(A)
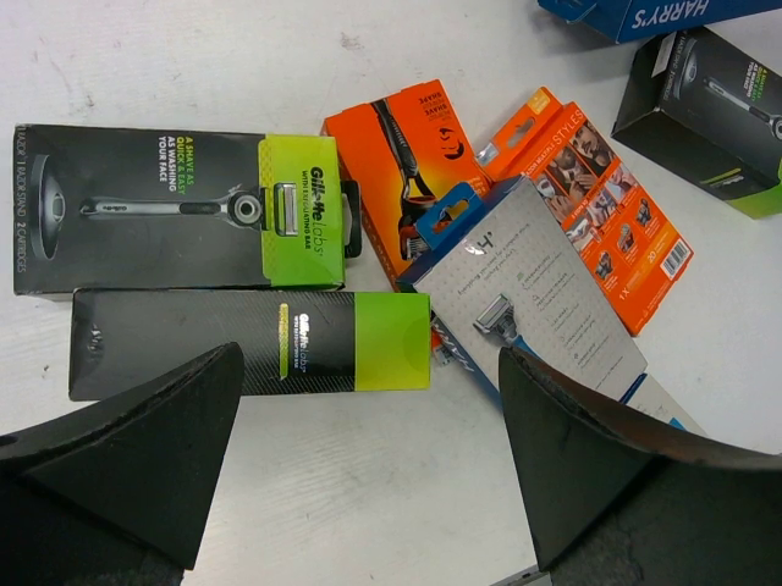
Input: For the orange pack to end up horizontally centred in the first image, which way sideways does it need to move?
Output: left
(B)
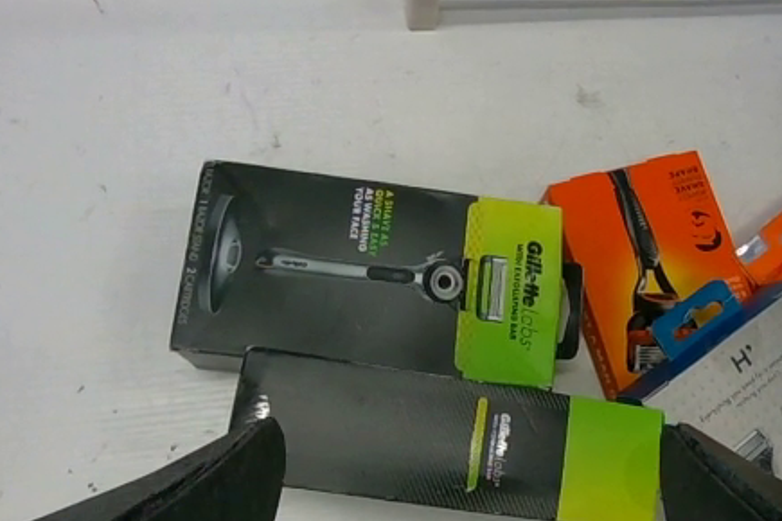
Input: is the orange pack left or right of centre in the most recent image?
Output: right
